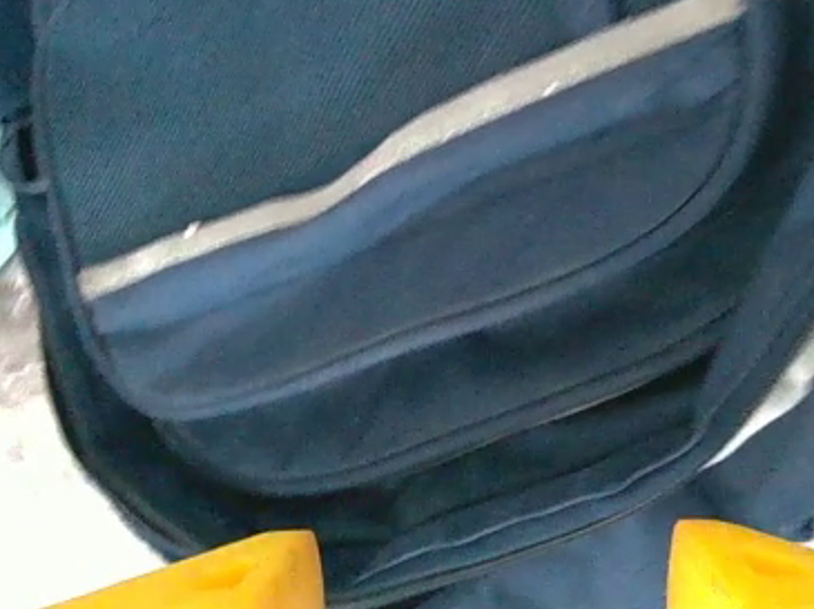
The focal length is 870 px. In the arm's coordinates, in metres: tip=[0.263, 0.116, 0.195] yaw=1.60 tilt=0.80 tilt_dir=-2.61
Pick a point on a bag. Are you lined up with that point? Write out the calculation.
Bag: at (440, 103)
Going straight down, the gripper lands at: (747, 498)
Gap right in the image ≈ -0.064 m
Gap up in the image ≈ 0.102 m
Image right, in the arm's axes = (cos(yaw), sin(yaw)) = (cos(1.60), sin(1.60)) = (-0.029, 1.000)
Image up, in the arm's axes = (-sin(yaw), cos(yaw)) = (-1.000, -0.029)
Move = gap right × image right + gap up × image up = -0.064 × (-0.029, 1.000) + 0.102 × (-1.000, -0.029) = (-0.100, -0.067) m
New position = tip + move = (0.263, 0.116) + (-0.100, -0.067) = (0.163, 0.049) m
Distance to move = √((-0.100)² + (-0.067)²) = 0.120 m
Lined up (within 0.02 m)? 0.120 ≥ 0.02, so no
